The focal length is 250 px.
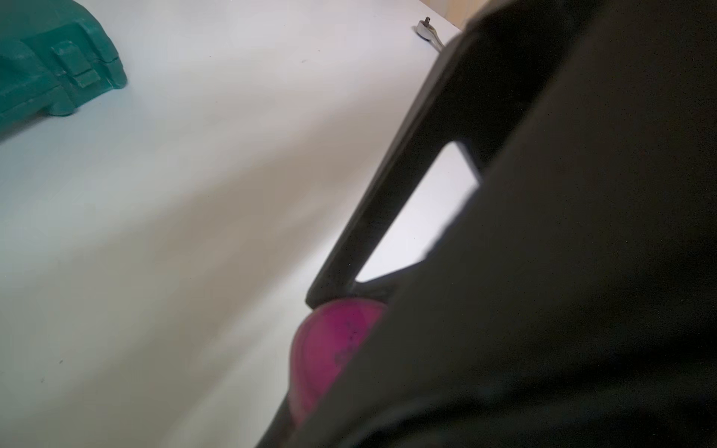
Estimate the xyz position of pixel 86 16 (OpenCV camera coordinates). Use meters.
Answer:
(-0.208, -0.148, 0.192)

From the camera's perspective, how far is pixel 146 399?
0.463 feet

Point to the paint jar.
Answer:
(330,348)

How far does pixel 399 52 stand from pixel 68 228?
1.429 ft

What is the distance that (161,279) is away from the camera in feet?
0.56

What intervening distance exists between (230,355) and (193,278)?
57mm

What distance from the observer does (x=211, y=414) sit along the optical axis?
0.476 ft

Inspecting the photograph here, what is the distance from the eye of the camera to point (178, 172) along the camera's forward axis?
0.687 feet

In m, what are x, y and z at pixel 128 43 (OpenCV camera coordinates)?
(-0.241, -0.176, 0.262)

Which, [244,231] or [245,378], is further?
[244,231]

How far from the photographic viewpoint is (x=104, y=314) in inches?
6.06

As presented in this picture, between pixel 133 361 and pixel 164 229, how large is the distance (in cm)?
8.2

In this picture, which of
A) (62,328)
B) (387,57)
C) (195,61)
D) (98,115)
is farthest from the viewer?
(387,57)

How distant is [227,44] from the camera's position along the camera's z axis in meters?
0.30

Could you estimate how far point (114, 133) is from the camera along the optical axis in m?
0.21

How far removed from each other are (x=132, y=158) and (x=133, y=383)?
160mm

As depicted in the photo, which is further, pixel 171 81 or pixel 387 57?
pixel 387 57

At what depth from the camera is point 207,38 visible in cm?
29.9
